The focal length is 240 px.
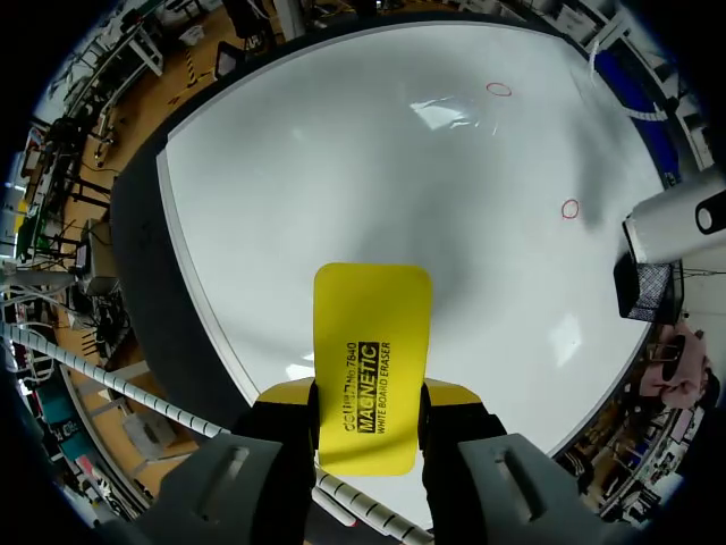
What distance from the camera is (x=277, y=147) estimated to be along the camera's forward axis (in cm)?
17.5

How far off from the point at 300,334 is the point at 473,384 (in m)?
0.147

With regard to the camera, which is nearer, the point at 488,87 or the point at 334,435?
the point at 334,435

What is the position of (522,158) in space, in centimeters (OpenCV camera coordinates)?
(15.0, -11.7, 17.7)

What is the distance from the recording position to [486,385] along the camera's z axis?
0.172 meters

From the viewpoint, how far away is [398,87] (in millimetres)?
177

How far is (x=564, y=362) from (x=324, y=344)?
241 millimetres

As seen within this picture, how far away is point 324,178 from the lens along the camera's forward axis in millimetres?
175

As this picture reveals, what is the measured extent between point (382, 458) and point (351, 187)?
176 mm

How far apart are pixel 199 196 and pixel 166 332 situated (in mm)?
137

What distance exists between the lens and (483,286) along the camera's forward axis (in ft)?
0.571

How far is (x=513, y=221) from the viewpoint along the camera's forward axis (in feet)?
0.575

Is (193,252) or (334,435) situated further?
(193,252)

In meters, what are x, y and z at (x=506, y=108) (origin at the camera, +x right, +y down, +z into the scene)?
(0.149, -0.184, 0.178)

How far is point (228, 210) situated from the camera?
17.3 cm

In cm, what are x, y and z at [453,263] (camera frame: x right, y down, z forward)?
(6.4, -1.1, 17.4)

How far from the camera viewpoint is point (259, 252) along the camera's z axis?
0.567 feet

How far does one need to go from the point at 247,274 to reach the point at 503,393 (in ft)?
0.791

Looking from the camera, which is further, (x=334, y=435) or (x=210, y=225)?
(x=210, y=225)

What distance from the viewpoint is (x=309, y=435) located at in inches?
2.48

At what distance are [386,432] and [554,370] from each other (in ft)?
0.657
